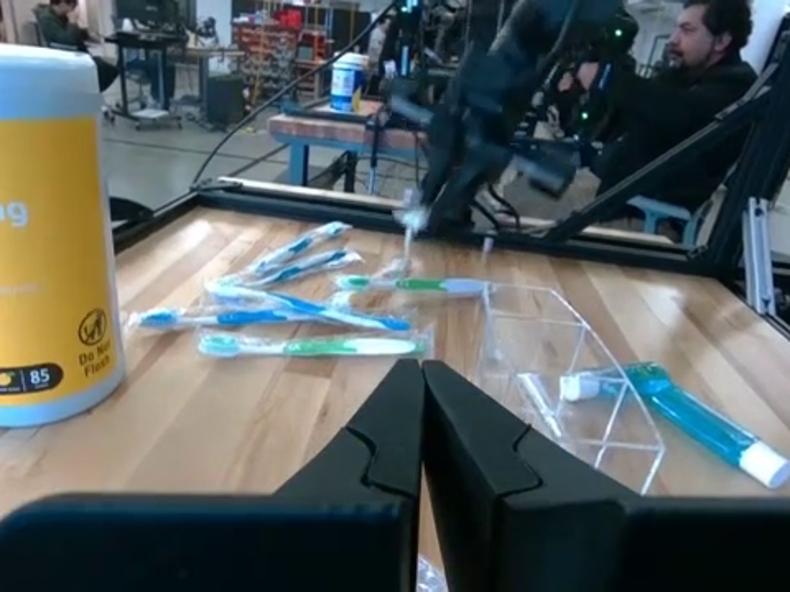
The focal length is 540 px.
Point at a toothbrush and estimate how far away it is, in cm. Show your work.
Pixel: (221, 346)
Opposite edges: (199, 345), (423, 345)
Apparent span = 423 - 199 = 224 px
Real span ≈ 16.8 cm
Depth = focal length × real span / apparent span = 540 × 16.8 / 224 = 40.5 cm
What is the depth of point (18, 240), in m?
0.272
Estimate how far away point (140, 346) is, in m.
0.378
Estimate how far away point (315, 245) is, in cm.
60.6
